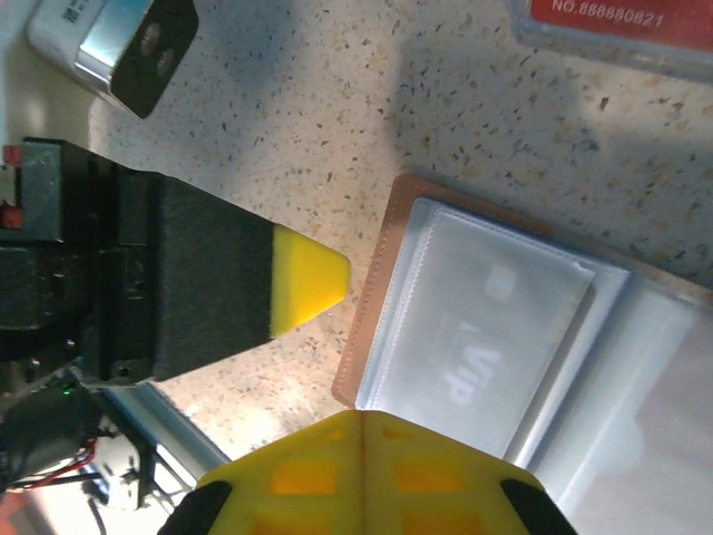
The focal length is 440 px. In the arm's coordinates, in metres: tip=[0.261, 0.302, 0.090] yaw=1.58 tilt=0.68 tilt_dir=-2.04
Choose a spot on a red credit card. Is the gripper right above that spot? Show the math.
Red credit card: pixel (672, 22)
Going straight down, the gripper lands at: (477, 349)
Error right in the image ≈ 0.046 m
Error up in the image ≈ 0.093 m
Image right, in the arm's axes = (cos(yaw), sin(yaw)) = (cos(1.58), sin(1.58)) = (-0.009, 1.000)
Image up, in the arm's axes = (-sin(yaw), cos(yaw)) = (-1.000, -0.009)
Move = error right * image right + error up * image up = 0.046 * (-0.009, 1.000) + 0.093 * (-1.000, -0.009) = (-0.093, 0.045) m
Target = tip + move = (0.261, 0.302) + (-0.093, 0.045) = (0.168, 0.347) m
Length of the move = sqrt((-0.093)^2 + 0.045^2) = 0.103 m
Lined up (within 0.02 m)? 0.103 >= 0.02, so no
